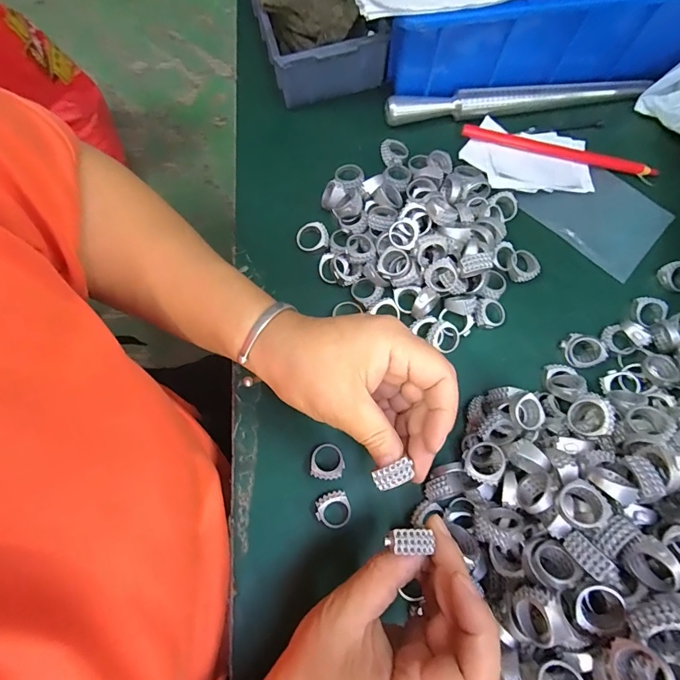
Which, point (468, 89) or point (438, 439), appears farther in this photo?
point (468, 89)

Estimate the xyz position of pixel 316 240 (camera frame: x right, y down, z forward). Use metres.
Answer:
(-0.019, -0.079, 0.319)

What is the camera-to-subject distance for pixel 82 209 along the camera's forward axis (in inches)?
8.72

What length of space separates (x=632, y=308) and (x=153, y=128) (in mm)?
1443

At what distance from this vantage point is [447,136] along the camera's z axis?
0.358m

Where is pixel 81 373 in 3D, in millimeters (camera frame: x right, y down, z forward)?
(-115, 15, 179)

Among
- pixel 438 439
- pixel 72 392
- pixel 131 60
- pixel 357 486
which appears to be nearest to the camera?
pixel 72 392

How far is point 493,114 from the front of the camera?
349 millimetres

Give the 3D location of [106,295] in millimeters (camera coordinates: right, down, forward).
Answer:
(-144, -27, 250)

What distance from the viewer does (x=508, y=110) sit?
1.142 feet

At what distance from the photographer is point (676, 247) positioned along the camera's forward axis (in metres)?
0.324

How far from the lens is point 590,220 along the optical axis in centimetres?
33.1

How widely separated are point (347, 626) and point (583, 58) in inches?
17.15

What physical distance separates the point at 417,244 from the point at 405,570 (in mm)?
202

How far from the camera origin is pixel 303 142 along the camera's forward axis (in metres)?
0.356

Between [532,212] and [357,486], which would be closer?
[357,486]

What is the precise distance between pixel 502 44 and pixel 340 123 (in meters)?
0.136

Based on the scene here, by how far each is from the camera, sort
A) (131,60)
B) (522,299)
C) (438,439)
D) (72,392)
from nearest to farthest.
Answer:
(72,392) → (438,439) → (522,299) → (131,60)

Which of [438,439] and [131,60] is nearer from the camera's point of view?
[438,439]

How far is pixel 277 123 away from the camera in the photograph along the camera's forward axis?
1.191 ft

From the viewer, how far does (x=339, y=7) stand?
12.49 inches

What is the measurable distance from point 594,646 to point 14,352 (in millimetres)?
285

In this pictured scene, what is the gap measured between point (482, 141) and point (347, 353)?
24.5 cm
